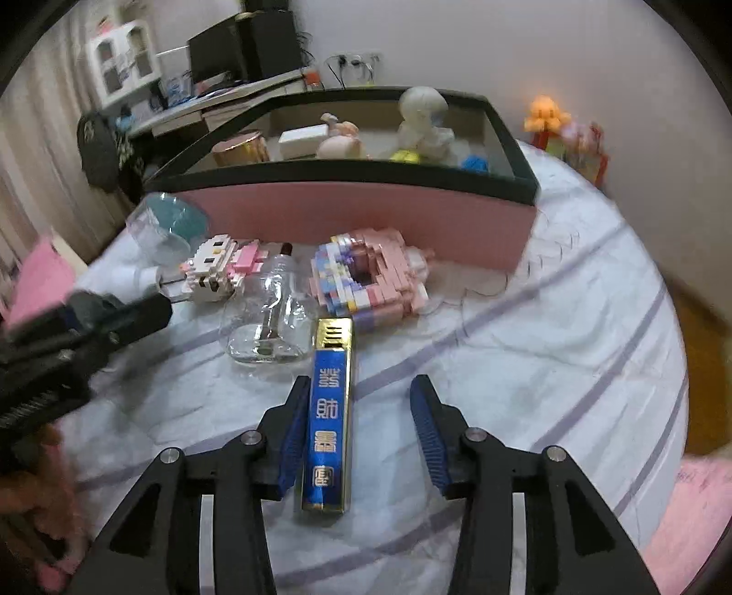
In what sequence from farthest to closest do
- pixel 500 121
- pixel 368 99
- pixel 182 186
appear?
pixel 368 99 > pixel 500 121 > pixel 182 186

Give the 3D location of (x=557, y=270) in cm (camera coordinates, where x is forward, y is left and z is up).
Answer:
(14.6, -12.4, 2.7)

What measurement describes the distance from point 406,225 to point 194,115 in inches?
56.11

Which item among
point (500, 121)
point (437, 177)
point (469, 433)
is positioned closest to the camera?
point (469, 433)

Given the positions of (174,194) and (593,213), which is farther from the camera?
(593,213)

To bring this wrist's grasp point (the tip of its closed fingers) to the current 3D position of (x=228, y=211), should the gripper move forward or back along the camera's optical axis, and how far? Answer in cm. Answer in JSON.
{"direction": "forward", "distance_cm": 3.6}

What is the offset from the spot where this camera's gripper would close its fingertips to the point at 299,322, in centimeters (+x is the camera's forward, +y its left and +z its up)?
(1.0, 3.2, 3.2)

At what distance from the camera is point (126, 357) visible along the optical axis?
132 millimetres

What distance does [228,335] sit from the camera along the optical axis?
13.8cm

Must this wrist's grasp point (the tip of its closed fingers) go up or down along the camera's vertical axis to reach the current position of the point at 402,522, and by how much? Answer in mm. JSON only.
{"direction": "down", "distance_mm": 42}

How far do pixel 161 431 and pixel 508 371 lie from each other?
17.1cm

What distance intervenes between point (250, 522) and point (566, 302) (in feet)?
0.575

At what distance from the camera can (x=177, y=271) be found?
0.174 meters

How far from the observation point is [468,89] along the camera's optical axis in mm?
889

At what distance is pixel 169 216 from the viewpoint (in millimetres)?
157

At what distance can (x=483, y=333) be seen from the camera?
0.420 feet

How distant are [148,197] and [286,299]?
148 millimetres

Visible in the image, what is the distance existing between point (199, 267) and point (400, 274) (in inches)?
4.27

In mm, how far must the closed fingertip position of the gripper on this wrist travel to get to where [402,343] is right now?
29

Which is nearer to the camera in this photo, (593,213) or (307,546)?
(307,546)

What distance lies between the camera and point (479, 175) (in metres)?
0.111

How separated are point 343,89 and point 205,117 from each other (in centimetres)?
112.7

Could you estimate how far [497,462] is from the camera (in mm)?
63

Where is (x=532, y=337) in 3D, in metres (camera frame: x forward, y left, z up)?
(0.123, -0.086, -0.012)

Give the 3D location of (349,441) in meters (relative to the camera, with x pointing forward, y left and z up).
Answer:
(0.105, 0.004, -0.051)

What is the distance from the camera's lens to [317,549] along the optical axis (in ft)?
0.258
